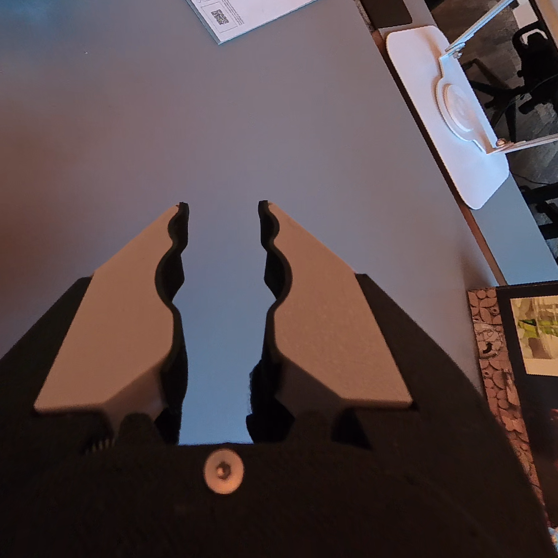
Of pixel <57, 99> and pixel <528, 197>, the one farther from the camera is pixel <528, 197>.
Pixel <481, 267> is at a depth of 408 millimeters.
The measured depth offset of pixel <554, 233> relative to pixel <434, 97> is 1314 millimeters.
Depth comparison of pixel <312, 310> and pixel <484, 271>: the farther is pixel <484, 271>.
